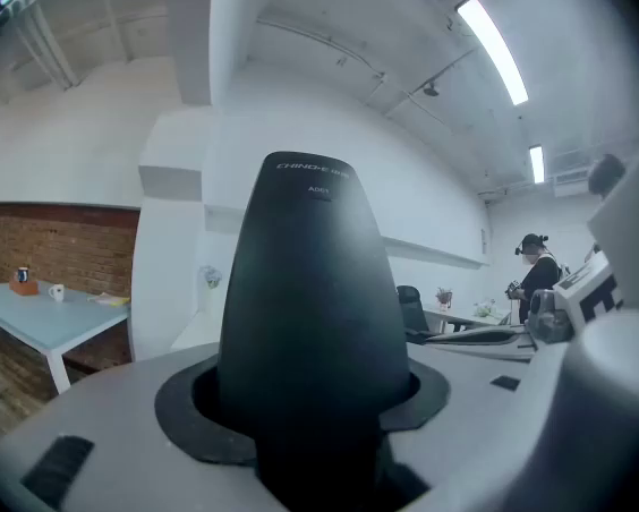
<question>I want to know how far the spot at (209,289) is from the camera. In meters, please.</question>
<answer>0.96</answer>
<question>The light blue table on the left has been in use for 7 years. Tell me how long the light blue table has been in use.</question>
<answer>7 years</answer>
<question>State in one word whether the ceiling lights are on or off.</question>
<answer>On</answer>
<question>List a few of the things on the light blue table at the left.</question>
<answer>White mug, orange-brown box, yellow item</answer>
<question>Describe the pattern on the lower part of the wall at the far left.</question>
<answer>It has a pattern of reddish-brown bricks.</answer>
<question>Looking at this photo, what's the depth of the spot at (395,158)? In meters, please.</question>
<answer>1.74</answer>
